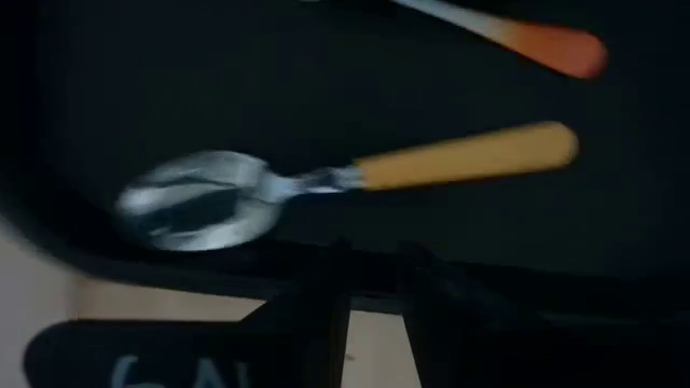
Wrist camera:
**Judge whether the spoon @ (323,178) lies more than 300 mm away from the camera.
A: No B: Yes**
A

**depth of point (438,361)
A: 73 mm B: 51 mm**
A

**Distance of point (168,313) relative to the spoon @ (323,178)?
A: 196 mm B: 369 mm C: 697 mm D: 104 mm**
D

**Point (168,313) or point (315,267): which one is nearer the camera?
A: point (168,313) B: point (315,267)**
B

**distance camera point (264,31)
A: 153 mm B: 35 mm C: 73 mm D: 319 mm**
A

**Camera-to-point (337,361) range?
A: 74 mm B: 130 mm**
A

**What is the depth value of point (210,126)?
A: 158 mm B: 238 mm**
A

